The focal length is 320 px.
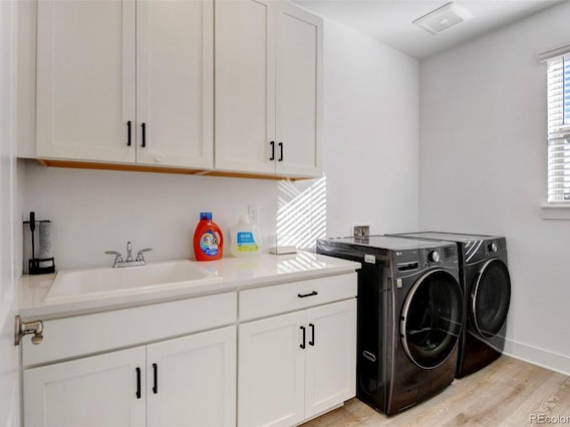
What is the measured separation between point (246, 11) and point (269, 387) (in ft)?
6.37

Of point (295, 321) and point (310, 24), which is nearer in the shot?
point (295, 321)

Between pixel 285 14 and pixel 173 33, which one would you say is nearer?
pixel 173 33

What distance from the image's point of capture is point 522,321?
251 centimetres

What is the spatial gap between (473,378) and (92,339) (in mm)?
2401

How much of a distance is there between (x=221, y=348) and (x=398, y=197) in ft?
7.45

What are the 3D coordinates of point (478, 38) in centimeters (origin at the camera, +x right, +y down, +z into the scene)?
(163, -148, 275)

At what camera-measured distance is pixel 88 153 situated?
1.32 meters

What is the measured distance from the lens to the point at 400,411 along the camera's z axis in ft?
6.13

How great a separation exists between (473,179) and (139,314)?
278cm

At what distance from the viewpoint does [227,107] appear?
1663 millimetres

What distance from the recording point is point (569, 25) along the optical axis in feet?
7.46

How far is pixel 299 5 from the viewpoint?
7.56ft

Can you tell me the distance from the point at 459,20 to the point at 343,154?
130 cm

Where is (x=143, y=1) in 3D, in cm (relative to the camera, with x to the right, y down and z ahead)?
(-64, -96, 140)

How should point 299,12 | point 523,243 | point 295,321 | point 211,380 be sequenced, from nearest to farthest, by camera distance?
point 211,380 → point 295,321 → point 299,12 → point 523,243

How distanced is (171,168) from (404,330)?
1556mm

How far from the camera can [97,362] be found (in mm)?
1094

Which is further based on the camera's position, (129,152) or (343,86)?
(343,86)

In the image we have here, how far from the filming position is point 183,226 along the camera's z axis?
6.09 ft

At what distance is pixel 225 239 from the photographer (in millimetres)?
2023

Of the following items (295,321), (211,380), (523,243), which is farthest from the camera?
(523,243)

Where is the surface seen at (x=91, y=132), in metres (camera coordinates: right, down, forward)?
(-0.83, -0.35, 1.32)
